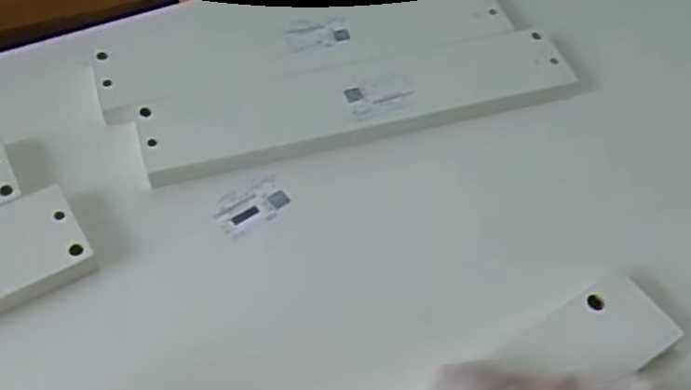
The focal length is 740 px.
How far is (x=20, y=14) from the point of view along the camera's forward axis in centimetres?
83.3

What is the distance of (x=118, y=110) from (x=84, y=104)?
1.04 inches

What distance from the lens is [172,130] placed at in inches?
21.92

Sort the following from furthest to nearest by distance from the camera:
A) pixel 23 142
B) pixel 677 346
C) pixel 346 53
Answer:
pixel 346 53 → pixel 23 142 → pixel 677 346

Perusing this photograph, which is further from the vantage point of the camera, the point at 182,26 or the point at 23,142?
the point at 182,26

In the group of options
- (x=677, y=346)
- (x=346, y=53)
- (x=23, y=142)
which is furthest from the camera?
(x=346, y=53)

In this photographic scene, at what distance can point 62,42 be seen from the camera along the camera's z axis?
60.1cm

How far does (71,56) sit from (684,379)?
499 mm

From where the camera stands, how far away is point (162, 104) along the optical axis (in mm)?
571

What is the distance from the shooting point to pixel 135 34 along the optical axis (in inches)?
24.18

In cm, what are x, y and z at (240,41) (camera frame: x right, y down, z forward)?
(-8.7, -12.8, 61.6)

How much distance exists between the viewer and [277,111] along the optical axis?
57.6 cm

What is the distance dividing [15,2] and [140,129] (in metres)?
0.38

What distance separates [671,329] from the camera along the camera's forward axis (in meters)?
0.47

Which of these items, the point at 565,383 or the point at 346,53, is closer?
the point at 565,383

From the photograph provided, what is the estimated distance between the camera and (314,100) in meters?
0.58

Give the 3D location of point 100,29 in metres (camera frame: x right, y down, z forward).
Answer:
(-0.205, -0.138, 0.616)

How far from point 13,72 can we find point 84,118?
0.243 ft

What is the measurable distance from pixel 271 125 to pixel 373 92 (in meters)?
0.09

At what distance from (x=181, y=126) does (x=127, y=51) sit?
0.09 meters

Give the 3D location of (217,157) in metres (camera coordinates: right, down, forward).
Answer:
(-0.096, -0.028, 0.552)

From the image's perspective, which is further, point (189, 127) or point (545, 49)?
point (545, 49)

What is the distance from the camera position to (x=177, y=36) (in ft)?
2.01
